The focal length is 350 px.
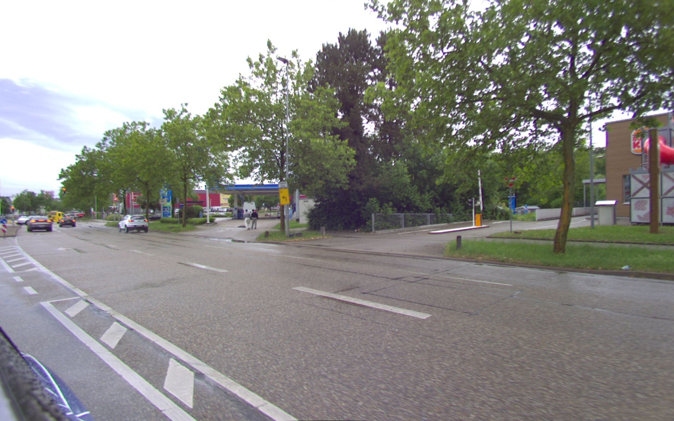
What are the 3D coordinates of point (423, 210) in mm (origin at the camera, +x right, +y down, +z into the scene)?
(6860, 82, 26277)

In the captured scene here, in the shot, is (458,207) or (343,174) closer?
(343,174)

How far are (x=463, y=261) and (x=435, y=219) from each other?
51.7ft

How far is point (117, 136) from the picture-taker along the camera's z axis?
48936 millimetres

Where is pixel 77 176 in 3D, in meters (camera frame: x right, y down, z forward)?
(-34.26, -4.34, 47.17)

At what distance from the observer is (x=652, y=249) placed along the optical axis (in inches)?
417

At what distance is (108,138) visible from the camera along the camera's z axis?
4861 cm

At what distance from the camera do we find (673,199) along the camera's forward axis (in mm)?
16365

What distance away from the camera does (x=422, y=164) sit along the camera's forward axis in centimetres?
2643

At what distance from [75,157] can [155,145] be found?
26.0 metres

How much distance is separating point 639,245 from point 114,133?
56063 millimetres

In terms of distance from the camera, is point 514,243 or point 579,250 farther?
point 514,243

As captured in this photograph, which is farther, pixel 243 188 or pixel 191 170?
pixel 243 188

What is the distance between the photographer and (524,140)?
14830 mm

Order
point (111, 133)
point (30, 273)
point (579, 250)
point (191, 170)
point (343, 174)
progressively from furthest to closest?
1. point (111, 133)
2. point (191, 170)
3. point (343, 174)
4. point (579, 250)
5. point (30, 273)

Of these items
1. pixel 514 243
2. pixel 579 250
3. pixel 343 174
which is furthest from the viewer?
pixel 343 174

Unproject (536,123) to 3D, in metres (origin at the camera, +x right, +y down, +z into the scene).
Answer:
(7.66, -3.13, 13.11)

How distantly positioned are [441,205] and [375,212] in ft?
28.4

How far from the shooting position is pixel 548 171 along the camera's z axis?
14.3m

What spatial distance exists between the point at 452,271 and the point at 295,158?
1466 cm

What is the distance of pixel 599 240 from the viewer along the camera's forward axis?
13.9 meters

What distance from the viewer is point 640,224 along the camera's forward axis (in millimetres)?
16574

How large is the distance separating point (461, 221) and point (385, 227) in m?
8.90
